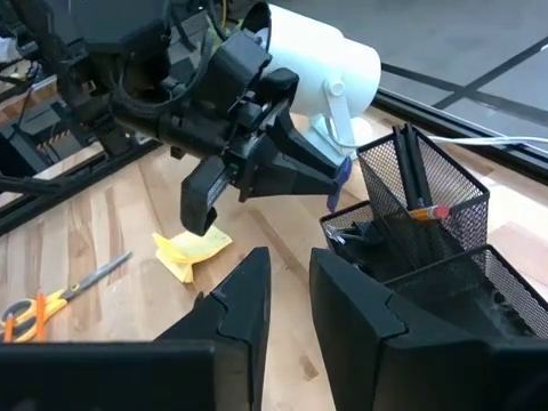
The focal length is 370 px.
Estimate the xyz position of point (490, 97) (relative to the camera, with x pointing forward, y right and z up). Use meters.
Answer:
(1.836, 1.061, 0.529)

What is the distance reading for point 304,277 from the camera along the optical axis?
0.367 m

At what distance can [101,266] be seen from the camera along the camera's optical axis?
1.582 ft

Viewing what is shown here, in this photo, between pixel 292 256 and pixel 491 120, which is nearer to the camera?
pixel 292 256

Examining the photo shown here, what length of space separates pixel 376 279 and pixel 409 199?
72 mm

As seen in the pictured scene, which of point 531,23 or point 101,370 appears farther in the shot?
point 531,23

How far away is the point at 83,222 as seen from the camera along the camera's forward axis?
57.9 centimetres

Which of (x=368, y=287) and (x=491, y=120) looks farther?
(x=491, y=120)

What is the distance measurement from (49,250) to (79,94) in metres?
0.245

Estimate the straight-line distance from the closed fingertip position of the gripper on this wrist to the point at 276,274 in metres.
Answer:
0.275

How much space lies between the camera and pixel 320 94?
0.405 metres

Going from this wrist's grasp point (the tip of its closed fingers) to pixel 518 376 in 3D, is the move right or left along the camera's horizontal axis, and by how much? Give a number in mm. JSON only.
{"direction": "right", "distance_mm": 17}

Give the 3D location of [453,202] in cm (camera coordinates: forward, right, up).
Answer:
(28.3, 13.6, 0.2)

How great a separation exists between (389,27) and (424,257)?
9.775 ft

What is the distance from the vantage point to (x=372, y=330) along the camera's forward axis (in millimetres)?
65

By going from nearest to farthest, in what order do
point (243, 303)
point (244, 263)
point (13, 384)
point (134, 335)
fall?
1. point (13, 384)
2. point (243, 303)
3. point (244, 263)
4. point (134, 335)

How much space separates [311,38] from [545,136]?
5.219 ft

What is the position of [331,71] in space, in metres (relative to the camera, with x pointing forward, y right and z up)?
(0.393, 0.061, 0.142)

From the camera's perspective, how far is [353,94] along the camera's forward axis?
1.371 ft

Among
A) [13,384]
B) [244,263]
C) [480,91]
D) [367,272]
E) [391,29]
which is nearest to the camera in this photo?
[13,384]

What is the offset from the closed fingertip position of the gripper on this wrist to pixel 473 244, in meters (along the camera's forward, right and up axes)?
(0.161, 0.137, -0.011)

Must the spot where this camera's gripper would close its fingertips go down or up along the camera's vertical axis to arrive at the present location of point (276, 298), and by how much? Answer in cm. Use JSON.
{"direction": "down", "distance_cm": 7.2}

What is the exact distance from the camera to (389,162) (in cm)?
32.0

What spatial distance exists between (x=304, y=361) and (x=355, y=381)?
9.85 inches

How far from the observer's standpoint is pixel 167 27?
26.0cm

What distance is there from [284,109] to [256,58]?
0.058 meters

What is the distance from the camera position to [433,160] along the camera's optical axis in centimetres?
30.0
